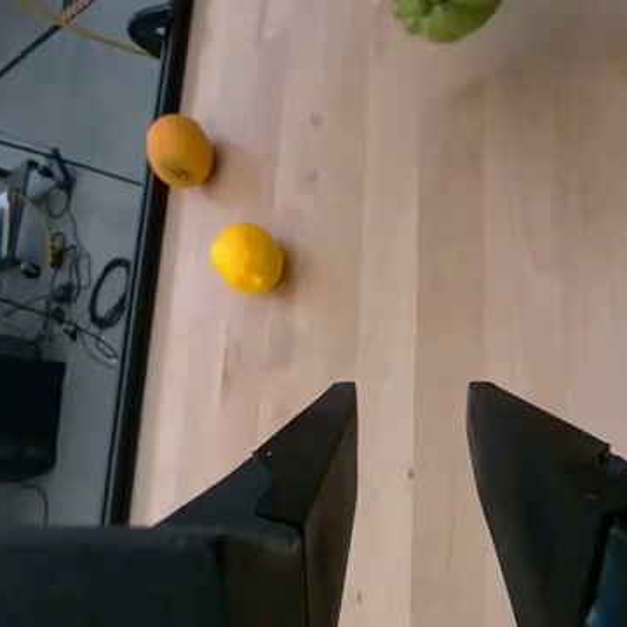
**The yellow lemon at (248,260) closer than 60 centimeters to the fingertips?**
yes

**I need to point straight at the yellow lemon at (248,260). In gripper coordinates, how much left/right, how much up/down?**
left: 9.4 centimeters and down: 4.6 centimeters

